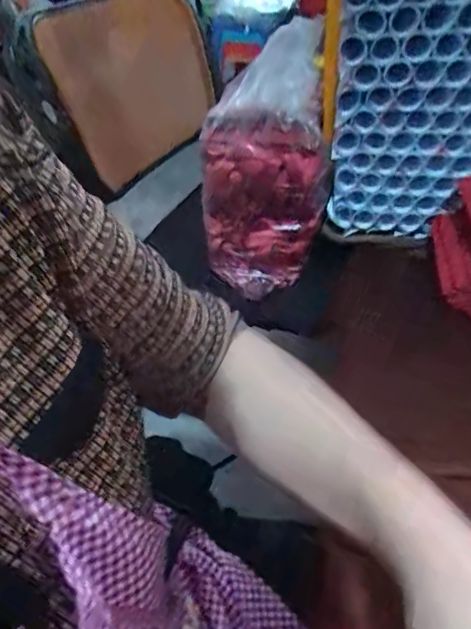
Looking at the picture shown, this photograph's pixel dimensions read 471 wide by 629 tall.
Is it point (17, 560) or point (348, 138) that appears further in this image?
point (348, 138)

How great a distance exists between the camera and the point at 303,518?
47.3 centimetres

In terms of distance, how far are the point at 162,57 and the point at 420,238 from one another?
65.5 cm

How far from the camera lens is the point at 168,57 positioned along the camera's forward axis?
917 millimetres

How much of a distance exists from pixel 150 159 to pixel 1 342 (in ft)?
2.756

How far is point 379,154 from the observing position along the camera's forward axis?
1.790ft

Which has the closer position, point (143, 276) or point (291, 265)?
point (143, 276)

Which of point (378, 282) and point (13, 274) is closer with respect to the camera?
point (13, 274)

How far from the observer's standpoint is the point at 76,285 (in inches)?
9.43

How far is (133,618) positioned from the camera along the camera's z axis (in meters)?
0.242

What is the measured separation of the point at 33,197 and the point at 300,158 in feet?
1.273

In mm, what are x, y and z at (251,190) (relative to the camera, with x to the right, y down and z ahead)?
(21, -161, 596)

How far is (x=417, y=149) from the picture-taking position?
1.687 ft

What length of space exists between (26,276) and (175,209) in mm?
792

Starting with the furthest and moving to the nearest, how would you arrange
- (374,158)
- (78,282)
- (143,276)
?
(374,158) > (143,276) > (78,282)

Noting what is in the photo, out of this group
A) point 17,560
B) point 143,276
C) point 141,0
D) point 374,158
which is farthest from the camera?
point 141,0

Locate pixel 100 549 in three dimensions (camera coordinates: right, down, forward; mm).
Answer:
(-65, 113, 220)

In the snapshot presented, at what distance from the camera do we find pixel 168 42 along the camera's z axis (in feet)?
2.966

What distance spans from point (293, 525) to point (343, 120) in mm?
456

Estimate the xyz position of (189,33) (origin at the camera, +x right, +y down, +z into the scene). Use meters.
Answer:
(-0.090, -0.550, 0.897)

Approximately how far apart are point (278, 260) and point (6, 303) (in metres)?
0.468

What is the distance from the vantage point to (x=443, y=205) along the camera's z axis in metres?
0.563

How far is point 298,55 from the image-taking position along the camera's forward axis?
1.922ft
